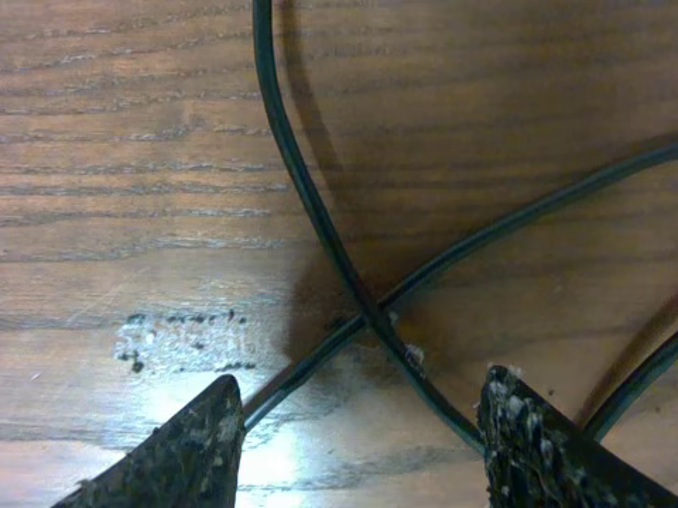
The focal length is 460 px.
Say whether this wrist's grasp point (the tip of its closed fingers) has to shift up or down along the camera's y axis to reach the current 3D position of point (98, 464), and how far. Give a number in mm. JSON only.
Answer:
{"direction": "down", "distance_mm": 23}

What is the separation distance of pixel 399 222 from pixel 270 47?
0.182 feet

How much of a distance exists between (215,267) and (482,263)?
7.0cm

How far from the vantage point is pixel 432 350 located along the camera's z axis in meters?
0.121

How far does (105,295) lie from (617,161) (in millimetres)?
139

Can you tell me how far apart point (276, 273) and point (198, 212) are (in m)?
0.026

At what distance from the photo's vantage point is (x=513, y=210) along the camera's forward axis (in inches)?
4.66

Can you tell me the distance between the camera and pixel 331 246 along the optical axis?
0.390 feet

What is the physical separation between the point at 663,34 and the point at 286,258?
0.114 metres

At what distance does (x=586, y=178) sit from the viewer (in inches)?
4.60

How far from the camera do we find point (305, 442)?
0.406 ft

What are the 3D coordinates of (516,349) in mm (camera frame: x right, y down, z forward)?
(47, 25, 120)

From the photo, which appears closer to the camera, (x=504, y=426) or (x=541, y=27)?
(x=504, y=426)

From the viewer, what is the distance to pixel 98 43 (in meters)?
0.119

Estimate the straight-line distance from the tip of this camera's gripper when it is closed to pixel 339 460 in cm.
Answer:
3.6

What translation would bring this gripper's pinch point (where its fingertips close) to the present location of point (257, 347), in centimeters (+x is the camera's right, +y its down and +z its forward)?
(-2.4, -1.0, 2.8)

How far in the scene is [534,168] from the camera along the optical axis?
11.8 centimetres

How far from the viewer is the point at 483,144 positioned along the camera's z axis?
0.118 m

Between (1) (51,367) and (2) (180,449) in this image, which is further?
(1) (51,367)

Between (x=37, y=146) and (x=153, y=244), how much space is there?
0.040 m

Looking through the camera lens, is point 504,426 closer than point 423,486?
Yes

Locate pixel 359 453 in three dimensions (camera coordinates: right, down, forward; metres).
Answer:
(0.006, 0.054, 0.123)

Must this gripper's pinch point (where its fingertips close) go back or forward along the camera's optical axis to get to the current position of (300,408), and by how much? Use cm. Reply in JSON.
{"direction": "forward", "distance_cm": 2.8}

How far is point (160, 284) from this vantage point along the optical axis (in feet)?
0.401

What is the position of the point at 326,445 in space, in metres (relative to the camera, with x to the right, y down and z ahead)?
(-0.003, 0.052, 0.124)
